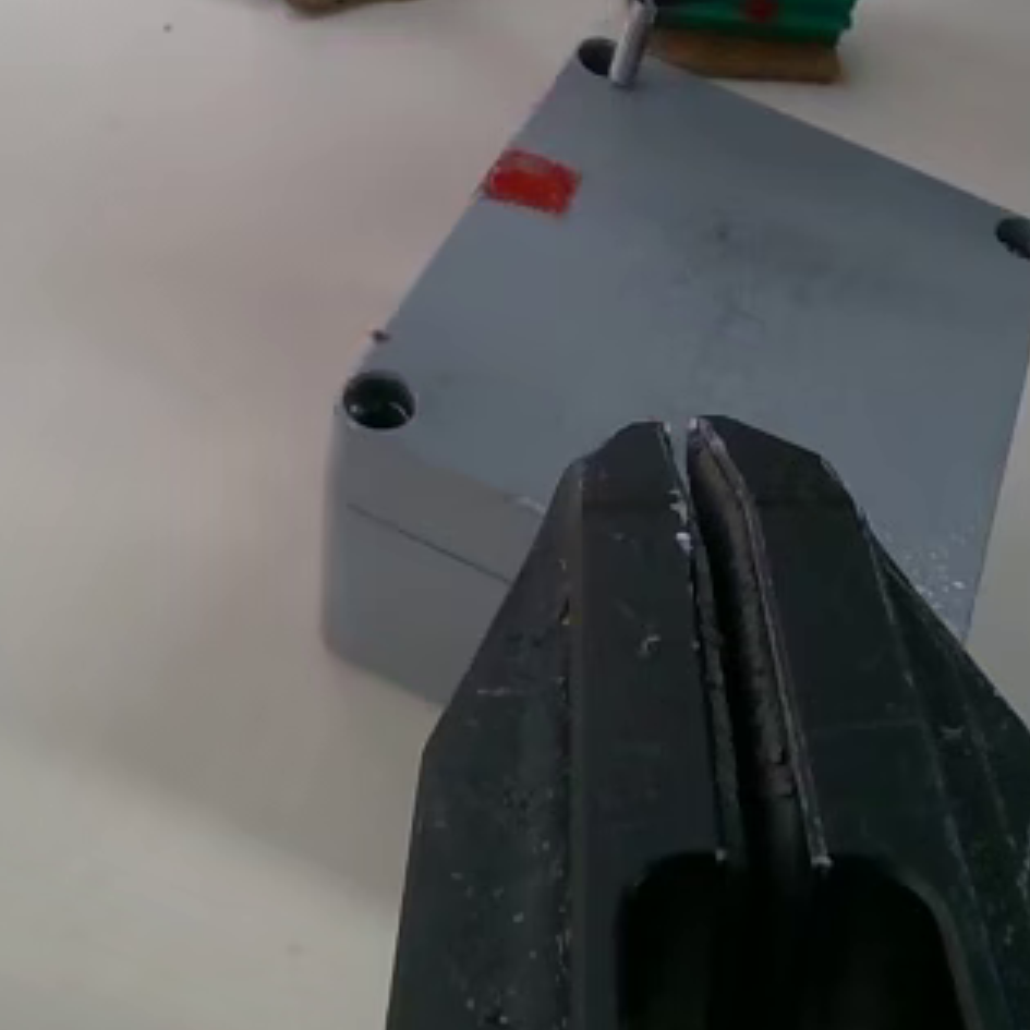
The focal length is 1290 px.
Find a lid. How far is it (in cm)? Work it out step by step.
Location: (737, 279)
Edge pixels: (417, 282), (1016, 420)
Size in the image = √((1016 − 417)² + (420 − 282)²) = 615 px
Real size ≈ 7.1 cm
Distance = focal length × real size ÷ size in the image = 1290 × 7.1 ÷ 615 = 14.9 cm
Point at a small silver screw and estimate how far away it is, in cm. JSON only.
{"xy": [629, 47], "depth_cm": 16.5}
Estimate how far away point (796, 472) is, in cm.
7.8
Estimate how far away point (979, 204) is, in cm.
16.6
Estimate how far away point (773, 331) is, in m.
0.150
